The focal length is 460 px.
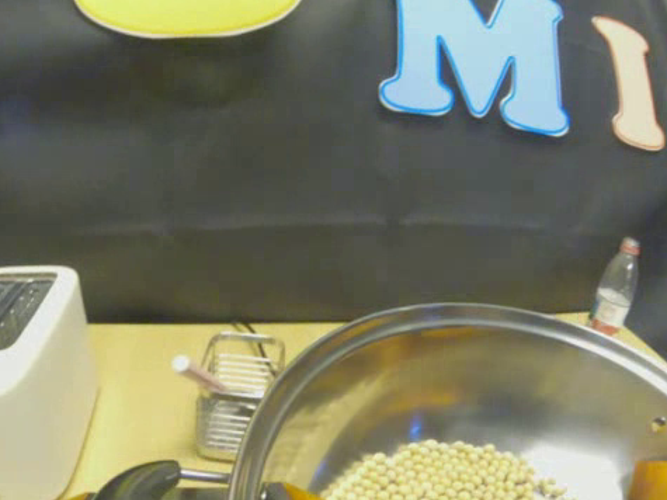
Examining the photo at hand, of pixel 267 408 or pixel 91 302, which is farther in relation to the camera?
pixel 91 302

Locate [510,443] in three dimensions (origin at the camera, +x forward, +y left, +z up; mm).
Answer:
(236, -119, -122)

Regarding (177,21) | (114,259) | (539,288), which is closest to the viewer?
(177,21)

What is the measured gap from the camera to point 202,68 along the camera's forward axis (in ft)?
1.68

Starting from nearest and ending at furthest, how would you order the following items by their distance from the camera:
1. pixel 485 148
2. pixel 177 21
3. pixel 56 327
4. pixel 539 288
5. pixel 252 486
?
pixel 252 486, pixel 56 327, pixel 177 21, pixel 485 148, pixel 539 288

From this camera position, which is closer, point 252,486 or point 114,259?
point 252,486

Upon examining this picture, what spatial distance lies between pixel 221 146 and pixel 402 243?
1.038ft

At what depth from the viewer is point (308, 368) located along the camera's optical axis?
0.18 meters

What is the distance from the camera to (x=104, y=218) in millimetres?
546

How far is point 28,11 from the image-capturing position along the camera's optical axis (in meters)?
0.40

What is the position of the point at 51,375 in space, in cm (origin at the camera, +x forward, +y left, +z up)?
(29.4, 22.3, -11.5)

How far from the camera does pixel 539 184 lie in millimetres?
729

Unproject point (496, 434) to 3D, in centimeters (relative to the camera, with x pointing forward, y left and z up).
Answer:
(24.0, -10.8, -11.7)

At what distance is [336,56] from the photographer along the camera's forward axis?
561 mm

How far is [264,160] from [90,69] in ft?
0.87

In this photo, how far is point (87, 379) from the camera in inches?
16.17

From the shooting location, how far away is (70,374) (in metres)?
0.35

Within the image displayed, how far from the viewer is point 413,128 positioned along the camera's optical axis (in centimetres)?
62.9

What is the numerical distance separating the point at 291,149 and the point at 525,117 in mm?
413

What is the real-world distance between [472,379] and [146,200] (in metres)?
0.48

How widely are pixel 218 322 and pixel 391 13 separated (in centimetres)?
59.3

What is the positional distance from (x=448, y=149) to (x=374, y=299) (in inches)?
11.57

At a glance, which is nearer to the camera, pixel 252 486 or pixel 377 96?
pixel 252 486
